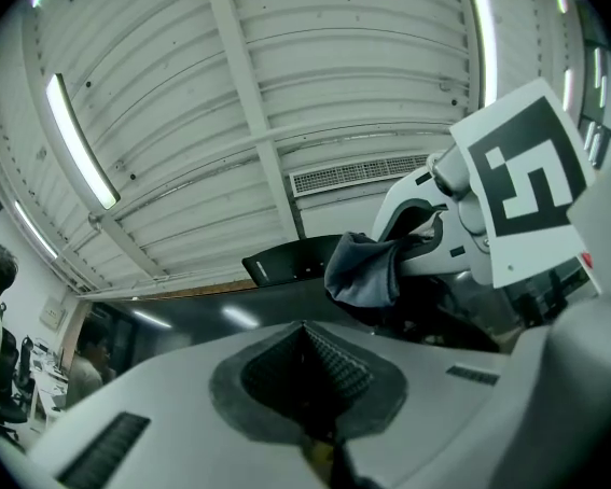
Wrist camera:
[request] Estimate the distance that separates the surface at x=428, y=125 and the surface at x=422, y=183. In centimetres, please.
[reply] 162 centimetres
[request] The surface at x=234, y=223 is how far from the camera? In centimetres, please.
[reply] 147 centimetres
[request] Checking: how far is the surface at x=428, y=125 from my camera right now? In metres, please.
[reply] 1.02 metres
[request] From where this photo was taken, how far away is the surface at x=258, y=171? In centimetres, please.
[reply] 118 centimetres
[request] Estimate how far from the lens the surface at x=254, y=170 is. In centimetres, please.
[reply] 117 centimetres
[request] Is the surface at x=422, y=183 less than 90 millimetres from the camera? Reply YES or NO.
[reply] NO
